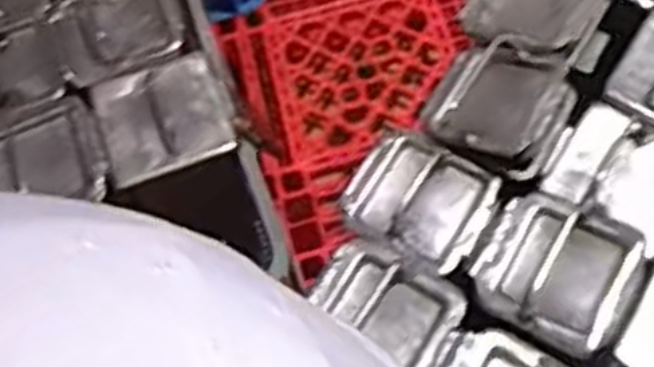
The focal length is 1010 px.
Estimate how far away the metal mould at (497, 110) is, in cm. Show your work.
Edges: (442, 78), (563, 131)
Real size ~ 11.4 cm
Apparent size = sqrt((563 - 442)**2 + (131 - 78)**2) = 132 px
Distance = focal length * real size / apparent size = 1010 * 11.4 / 132 = 87.2 cm
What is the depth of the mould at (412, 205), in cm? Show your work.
Edges: (356, 171), (482, 235)
Real size ~ 11.9 cm
Apparent size = sqrt((482 - 356)**2 + (235 - 171)**2) = 141 px
Distance = focal length * real size / apparent size = 1010 * 11.9 / 141 = 85.2 cm
